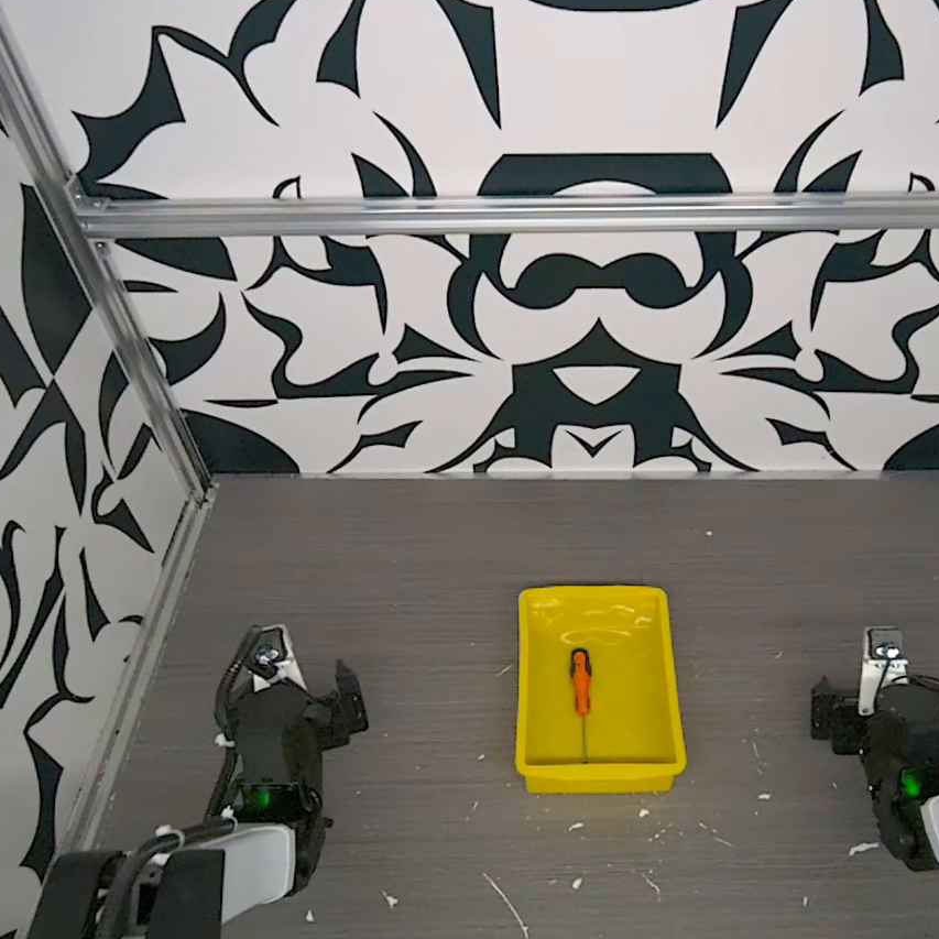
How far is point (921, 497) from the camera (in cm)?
124.5
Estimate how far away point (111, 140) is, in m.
0.903
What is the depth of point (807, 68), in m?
0.855
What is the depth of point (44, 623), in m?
0.933
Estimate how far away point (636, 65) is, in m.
0.849
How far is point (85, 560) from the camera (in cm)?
100.6
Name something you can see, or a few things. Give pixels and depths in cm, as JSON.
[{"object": "orange black screwdriver", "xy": [580, 663], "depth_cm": 100.5}, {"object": "aluminium top crossbar", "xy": [293, 216], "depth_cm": 95.6}, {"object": "aluminium corner frame post", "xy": [11, 67], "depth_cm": 82.4}, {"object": "yellow plastic bin", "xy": [633, 745], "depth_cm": 96.7}]
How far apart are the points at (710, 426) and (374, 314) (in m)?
0.497
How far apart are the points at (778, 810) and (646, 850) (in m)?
0.154
